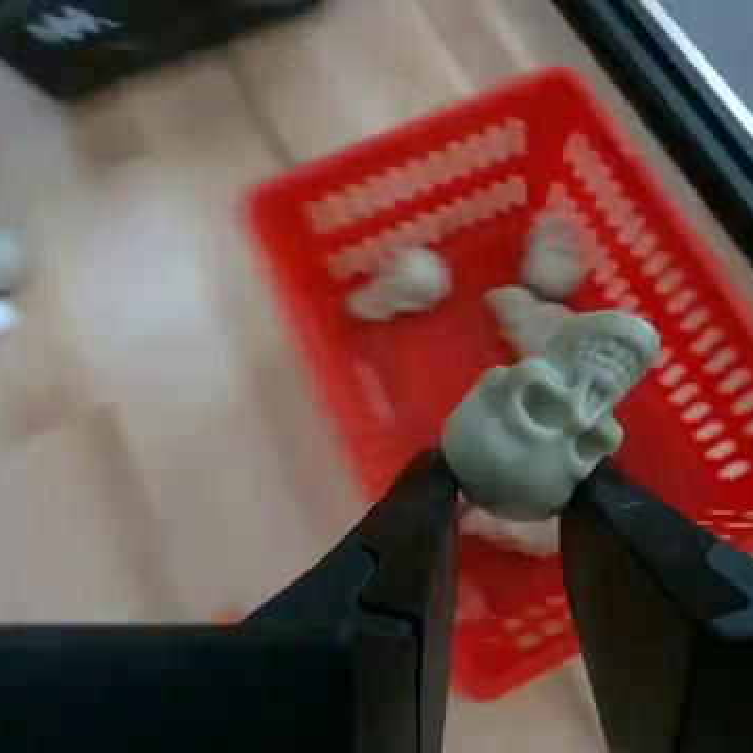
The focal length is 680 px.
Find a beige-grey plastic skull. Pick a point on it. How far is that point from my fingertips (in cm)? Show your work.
Where the fingertips would meet: at (523, 488), depth ≈ 10.9 cm
Beige-grey plastic skull: at (534, 431), depth ≈ 9.9 cm
Forward = object depth − fingertip depth = 9.9 − 10.9 = -1.0 cm
Right of the fingertips ≈ 0.1 cm
Down from the fingertips ≈ -1.0 cm
Straight-line distance = √(forward² + right² + down²) = √((-1.0)² + 0.1² + (-1.0)²) = 1.4 cm
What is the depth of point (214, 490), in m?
0.226
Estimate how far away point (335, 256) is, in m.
0.228
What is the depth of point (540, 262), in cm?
23.2
